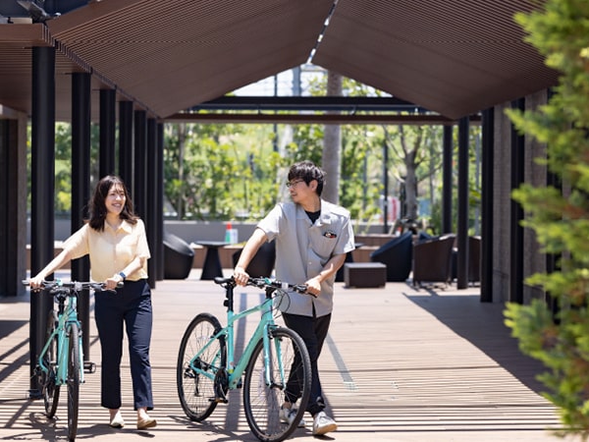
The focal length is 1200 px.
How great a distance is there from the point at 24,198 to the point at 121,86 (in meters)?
4.61

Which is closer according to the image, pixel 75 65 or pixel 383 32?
pixel 75 65

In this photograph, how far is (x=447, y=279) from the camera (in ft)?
61.7

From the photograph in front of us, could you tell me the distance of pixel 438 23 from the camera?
11804 millimetres

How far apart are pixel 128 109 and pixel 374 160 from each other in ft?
123

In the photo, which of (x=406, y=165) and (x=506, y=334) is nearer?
(x=506, y=334)

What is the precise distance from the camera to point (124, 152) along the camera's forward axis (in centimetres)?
1490

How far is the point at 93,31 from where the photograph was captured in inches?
345

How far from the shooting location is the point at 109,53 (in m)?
10.1

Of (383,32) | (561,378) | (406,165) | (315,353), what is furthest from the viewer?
(406,165)

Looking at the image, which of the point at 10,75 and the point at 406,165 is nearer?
the point at 10,75

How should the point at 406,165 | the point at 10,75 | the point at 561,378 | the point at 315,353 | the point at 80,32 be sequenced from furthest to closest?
the point at 406,165, the point at 10,75, the point at 80,32, the point at 315,353, the point at 561,378

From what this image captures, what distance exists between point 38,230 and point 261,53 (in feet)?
25.7

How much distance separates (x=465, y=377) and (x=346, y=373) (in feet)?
3.09

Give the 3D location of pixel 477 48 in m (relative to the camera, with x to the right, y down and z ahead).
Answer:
(1.86, -1.75, 12.21)

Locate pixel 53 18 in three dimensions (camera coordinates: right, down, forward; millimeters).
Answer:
(-1595, -1342, 7983)

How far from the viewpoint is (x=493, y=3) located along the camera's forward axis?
32.7 ft

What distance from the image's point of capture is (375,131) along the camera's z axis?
3380 cm

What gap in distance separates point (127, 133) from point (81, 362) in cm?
844

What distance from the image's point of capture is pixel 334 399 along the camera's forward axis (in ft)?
26.7

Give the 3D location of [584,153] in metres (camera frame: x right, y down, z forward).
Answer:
(0.73, -0.17, 3.03)

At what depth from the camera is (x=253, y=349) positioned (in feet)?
21.3

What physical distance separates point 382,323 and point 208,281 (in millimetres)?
6905
